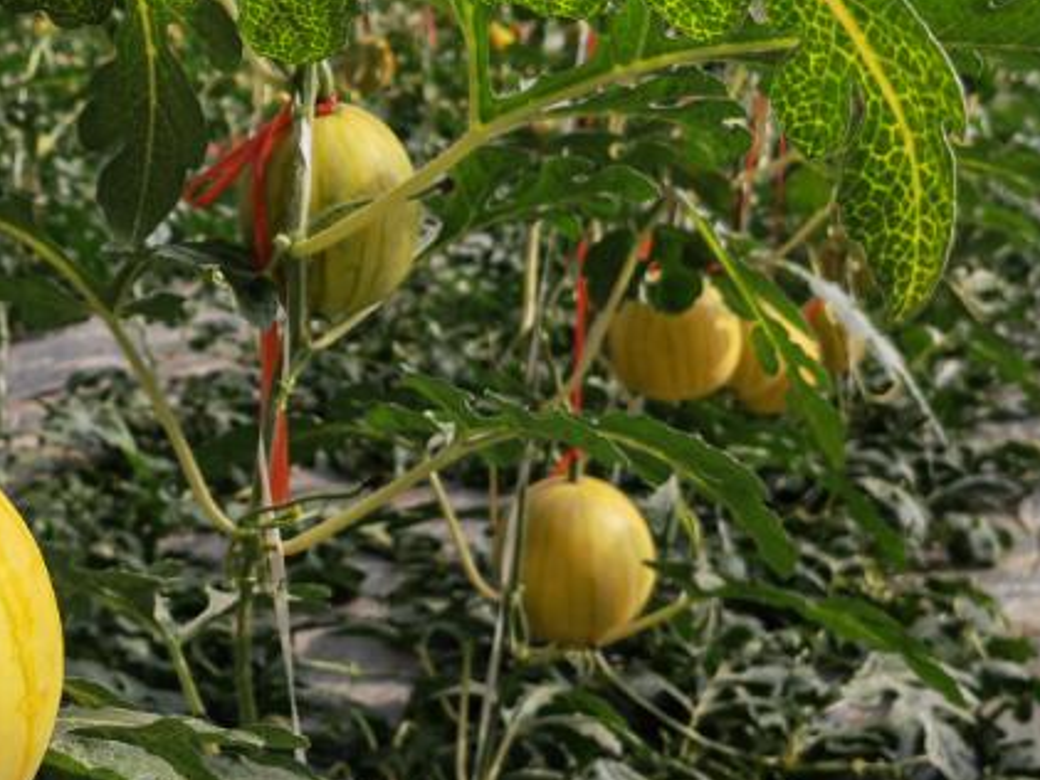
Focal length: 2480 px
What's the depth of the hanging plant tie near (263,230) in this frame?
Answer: 134.2 cm.
